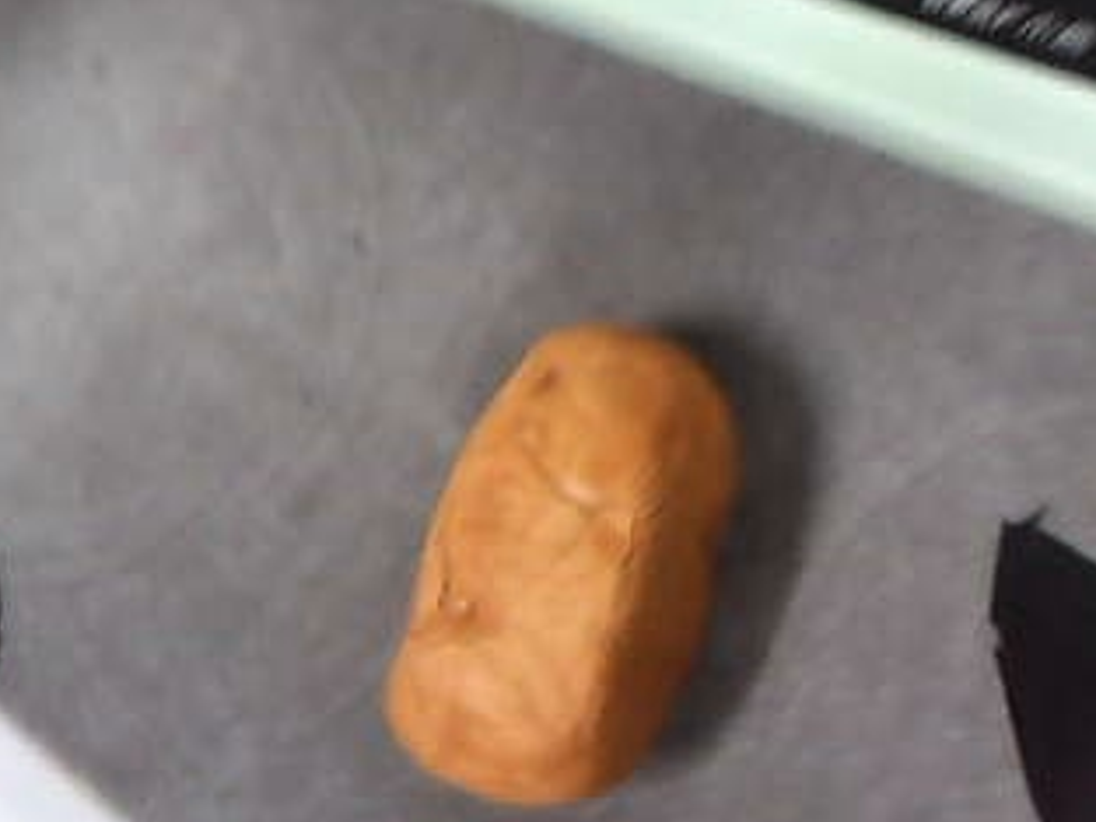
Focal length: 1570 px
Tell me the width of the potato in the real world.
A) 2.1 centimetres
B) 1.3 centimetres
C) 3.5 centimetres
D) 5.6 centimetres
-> D
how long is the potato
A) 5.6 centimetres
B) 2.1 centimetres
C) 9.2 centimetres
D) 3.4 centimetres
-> C
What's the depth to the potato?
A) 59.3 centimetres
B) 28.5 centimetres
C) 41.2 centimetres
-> B
